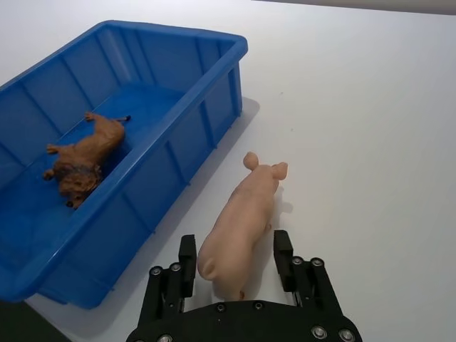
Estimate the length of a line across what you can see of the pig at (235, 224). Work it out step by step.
Actual span ~ 2.9 cm
Edge pixels: (218, 217), (263, 235)
Span in the image = sqrt((263 - 218)**2 + (235 - 217)**2) = 48 px
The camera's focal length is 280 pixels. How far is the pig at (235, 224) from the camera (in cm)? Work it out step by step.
Depth = focal length * actual span / span in the image = 280 * 2.9 / 48 = 16.9 cm
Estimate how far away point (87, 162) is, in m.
0.23
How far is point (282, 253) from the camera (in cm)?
15.4
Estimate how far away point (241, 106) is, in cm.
28.3
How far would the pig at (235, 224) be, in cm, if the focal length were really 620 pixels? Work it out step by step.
Depth = focal length * actual span / span in the image = 620 * 2.9 / 48 = 37.5 cm
